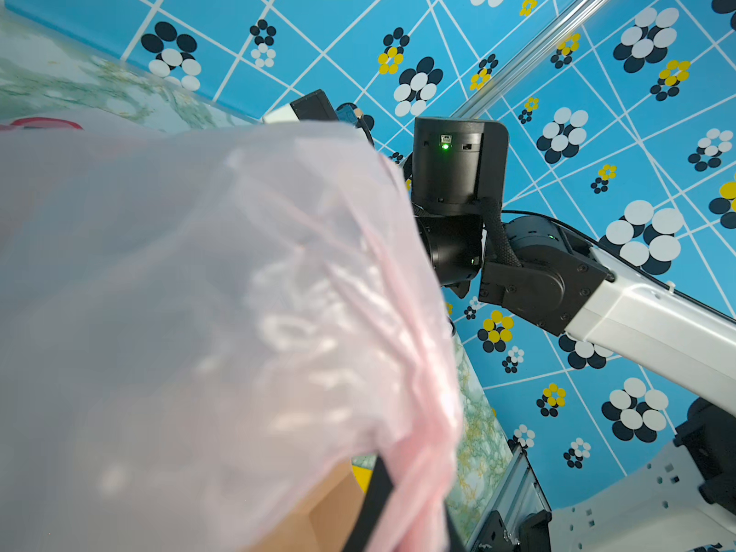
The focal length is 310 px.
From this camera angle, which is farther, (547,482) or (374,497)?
(547,482)

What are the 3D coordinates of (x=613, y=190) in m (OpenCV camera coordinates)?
(0.512, -0.166, 0.583)

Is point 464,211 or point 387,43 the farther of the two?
point 387,43

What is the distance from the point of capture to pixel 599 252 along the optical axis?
21.9cm

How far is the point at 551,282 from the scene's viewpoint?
20.8 cm

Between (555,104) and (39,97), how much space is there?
841 millimetres

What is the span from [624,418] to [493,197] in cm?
64.9

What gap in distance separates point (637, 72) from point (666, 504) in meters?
0.698

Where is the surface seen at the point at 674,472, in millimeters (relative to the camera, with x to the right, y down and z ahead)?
(318, 192, 300)

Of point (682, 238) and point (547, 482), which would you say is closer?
point (682, 238)

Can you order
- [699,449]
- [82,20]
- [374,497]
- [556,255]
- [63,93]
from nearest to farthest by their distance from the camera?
[374,497] → [556,255] → [699,449] → [63,93] → [82,20]

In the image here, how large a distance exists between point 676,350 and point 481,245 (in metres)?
0.159

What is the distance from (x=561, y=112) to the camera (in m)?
0.638

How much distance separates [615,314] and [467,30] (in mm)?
613

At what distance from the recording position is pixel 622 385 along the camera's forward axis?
1.933ft

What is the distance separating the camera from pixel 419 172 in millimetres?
231

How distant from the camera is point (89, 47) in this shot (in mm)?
408

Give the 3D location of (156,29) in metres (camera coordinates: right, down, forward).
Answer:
(-0.285, -0.313, 0.435)

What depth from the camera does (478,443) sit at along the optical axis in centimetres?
60.4

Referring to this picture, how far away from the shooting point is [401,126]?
2.471 ft

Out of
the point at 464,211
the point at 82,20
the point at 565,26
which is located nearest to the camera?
the point at 464,211

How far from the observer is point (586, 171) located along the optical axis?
613 millimetres

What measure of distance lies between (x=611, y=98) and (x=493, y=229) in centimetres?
64.0
